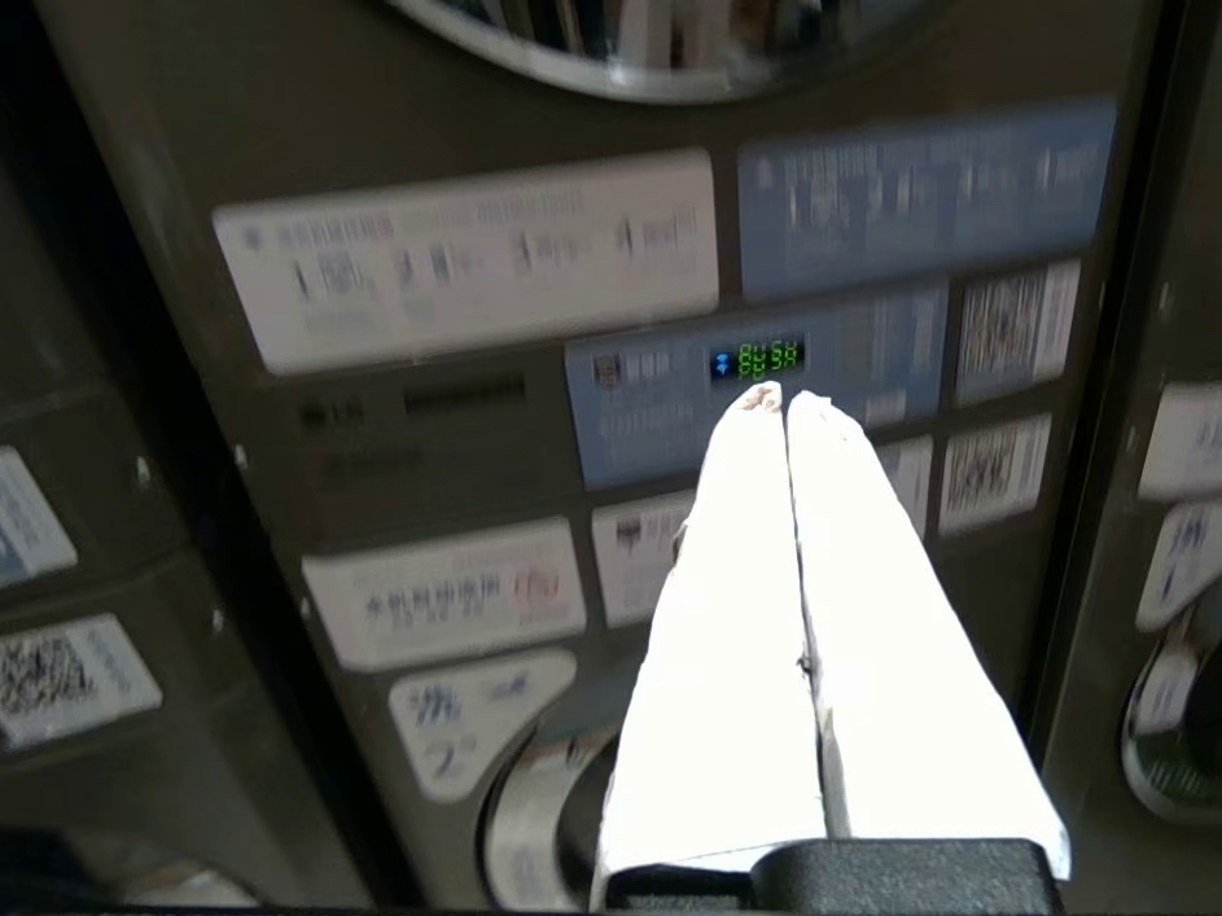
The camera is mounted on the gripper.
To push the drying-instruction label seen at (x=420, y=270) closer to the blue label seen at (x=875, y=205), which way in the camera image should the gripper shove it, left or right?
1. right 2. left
1
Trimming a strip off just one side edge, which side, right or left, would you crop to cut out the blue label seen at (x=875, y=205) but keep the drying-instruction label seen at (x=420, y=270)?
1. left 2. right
2
